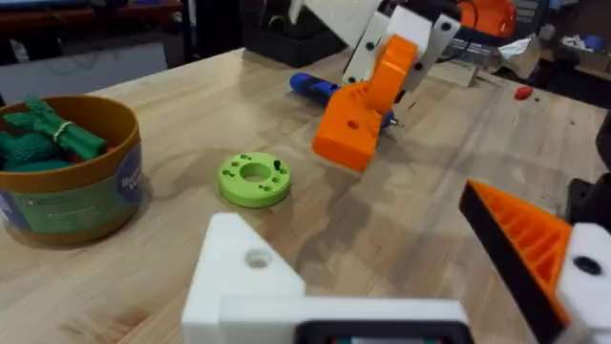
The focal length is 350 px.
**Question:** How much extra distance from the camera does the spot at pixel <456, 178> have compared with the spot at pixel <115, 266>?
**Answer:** Roughly 176 mm.

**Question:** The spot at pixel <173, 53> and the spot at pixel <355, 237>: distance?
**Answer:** Roughly 2862 mm.

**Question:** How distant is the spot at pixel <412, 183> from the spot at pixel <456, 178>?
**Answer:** Roughly 74 mm.

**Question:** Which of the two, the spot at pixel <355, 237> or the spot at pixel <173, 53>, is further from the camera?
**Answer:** The spot at pixel <173, 53>.

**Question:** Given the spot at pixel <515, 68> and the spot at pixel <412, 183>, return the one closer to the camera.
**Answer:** The spot at pixel <412, 183>.

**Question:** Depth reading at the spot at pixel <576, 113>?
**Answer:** Roughly 741 mm.

